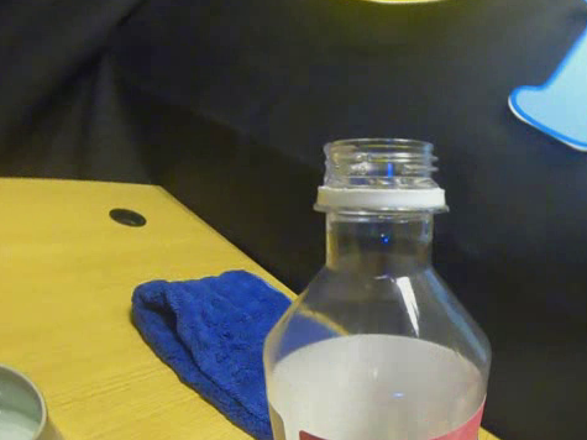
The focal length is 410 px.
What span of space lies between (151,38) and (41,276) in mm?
583

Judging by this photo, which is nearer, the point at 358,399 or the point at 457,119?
the point at 358,399

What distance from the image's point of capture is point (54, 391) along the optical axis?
203 mm

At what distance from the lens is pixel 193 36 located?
2.077 ft

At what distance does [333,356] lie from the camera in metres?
0.072

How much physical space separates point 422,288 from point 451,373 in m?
0.022

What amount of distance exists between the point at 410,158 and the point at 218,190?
562mm

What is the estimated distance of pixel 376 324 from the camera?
73mm

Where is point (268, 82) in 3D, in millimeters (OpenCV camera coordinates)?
(-46, -243, 579)

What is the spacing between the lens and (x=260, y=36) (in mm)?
578

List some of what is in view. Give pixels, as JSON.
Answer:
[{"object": "clear water bottle", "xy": [378, 392]}]

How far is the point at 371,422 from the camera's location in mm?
64

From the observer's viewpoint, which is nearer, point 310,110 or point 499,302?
point 499,302

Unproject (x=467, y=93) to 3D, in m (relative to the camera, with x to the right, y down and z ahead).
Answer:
(0.192, -0.181, 0.415)

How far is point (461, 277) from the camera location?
0.398 m

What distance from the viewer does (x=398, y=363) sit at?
0.223 ft

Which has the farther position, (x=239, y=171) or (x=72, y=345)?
(x=239, y=171)

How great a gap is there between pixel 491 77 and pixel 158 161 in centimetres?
55.8
